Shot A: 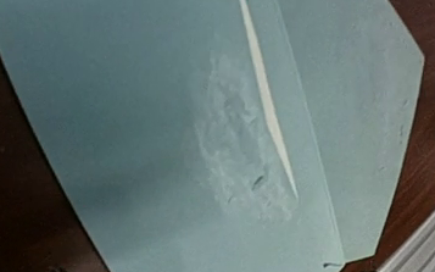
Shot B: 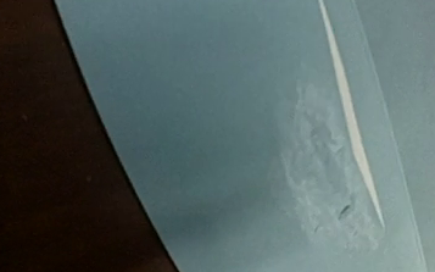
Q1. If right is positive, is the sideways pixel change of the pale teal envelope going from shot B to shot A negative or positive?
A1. Negative

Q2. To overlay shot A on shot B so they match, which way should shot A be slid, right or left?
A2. Right

